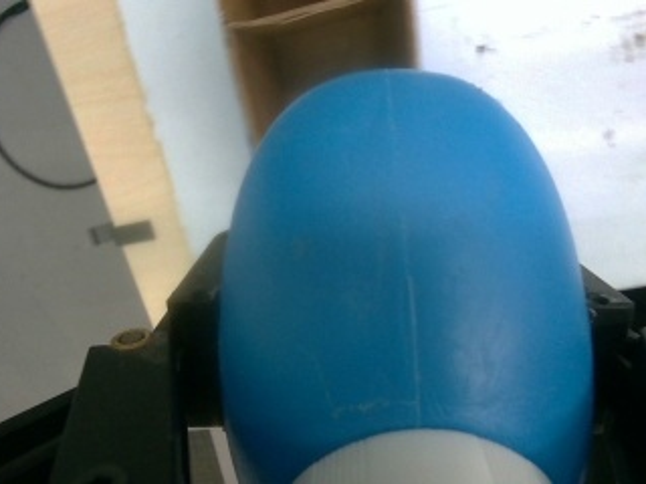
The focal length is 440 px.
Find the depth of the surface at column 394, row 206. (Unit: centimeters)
It's roughly 6.6 centimeters from the lens.

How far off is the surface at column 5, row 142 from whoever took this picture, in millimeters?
About 1124 millimeters.

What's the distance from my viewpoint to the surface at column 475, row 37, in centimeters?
Approximately 37.4 centimeters.

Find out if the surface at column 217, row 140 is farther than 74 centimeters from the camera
no

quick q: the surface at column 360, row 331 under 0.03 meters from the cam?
no

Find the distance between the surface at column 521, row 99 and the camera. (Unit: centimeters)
The depth is 38.9 centimeters.

